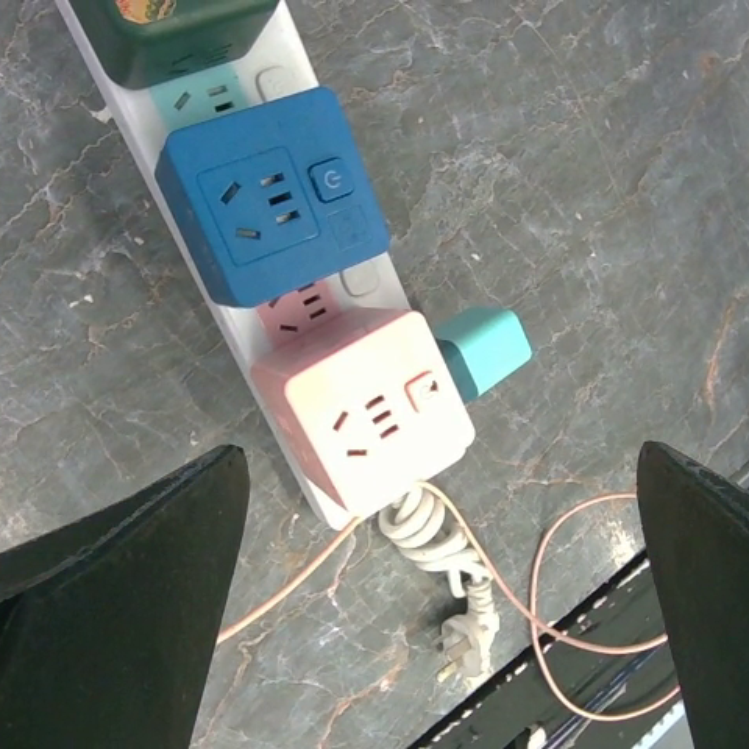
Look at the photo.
Keeping the blue cube near (261, 170) where it is, which way must the teal plug be moved to reach it, right or left?
left

vertically in the picture, does the teal plug go down or up to reach the dark green adapter?
up

With a reach of 10 cm from the fingertips, would the gripper be able to touch the long white power strip without moving the arm?
No

To reach the long white power strip, does the dark green adapter need to go left or right, judging by the image?
right

Ignoring horizontal offset, is the teal plug down or up from the blue cube near (261, 170) in the frame?
down

Say the robot moves its gripper 22 cm forward in the direction it's pointing. Would the fingertips end up past where they'd be level with the blue cube near (261, 170)?
Yes

